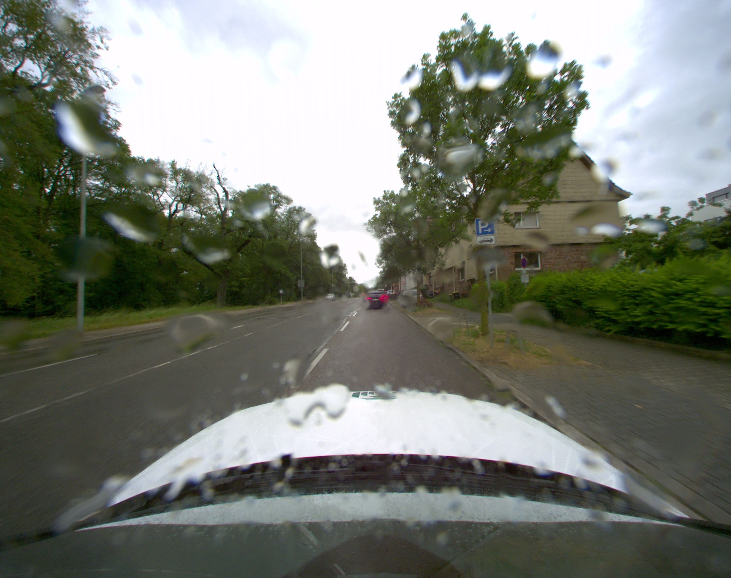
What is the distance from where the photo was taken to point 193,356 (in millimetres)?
6545

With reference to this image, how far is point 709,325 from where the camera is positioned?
490 cm

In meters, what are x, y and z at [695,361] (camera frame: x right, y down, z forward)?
(5.61, 1.26, 4.72)

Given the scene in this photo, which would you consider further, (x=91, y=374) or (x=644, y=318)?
(x=644, y=318)

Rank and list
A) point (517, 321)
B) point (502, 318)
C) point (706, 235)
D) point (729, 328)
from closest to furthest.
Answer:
point (729, 328), point (517, 321), point (502, 318), point (706, 235)

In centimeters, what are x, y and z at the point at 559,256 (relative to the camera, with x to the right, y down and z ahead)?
(1236, -201, 1794)

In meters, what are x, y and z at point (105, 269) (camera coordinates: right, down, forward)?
(-31.91, -2.05, 32.86)

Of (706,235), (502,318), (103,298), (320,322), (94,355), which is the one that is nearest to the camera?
(94,355)

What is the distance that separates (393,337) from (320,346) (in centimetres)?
250

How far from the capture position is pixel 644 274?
20.6 ft

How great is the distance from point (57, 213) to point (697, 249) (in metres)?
48.7

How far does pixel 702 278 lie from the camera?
5062 millimetres

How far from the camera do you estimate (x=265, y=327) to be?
11.7 metres

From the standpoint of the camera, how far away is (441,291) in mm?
33477

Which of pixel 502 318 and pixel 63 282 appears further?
pixel 63 282

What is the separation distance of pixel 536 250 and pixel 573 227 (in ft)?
9.05

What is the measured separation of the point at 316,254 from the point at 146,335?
42.2 meters

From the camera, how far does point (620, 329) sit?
7110mm

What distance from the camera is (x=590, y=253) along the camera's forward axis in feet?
59.0

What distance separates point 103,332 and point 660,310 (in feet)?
62.7

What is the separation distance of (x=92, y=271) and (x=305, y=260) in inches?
1215

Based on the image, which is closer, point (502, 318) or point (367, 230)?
point (502, 318)

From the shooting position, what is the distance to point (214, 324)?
1479cm
